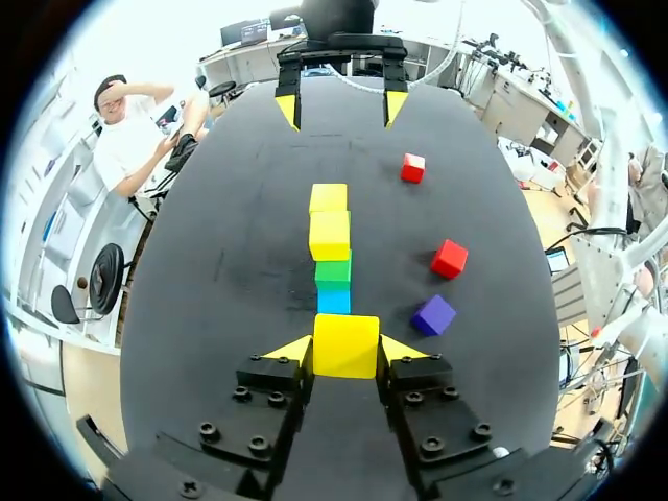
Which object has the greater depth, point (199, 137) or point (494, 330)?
Point (199, 137), by depth.
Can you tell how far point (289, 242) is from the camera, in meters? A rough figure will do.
0.27 m from the camera.
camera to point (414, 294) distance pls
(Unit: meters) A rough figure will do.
Roughly 0.24 m from the viewpoint.
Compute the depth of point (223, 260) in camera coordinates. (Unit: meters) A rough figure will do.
Its depth is about 0.25 m.
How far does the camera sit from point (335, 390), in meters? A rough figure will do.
Roughly 0.19 m.
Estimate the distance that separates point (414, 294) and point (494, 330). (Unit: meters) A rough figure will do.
Estimated: 0.12 m.
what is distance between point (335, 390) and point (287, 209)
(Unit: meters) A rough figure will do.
Somewhere around 0.23 m.
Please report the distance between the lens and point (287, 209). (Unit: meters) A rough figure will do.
Its depth is about 0.29 m.
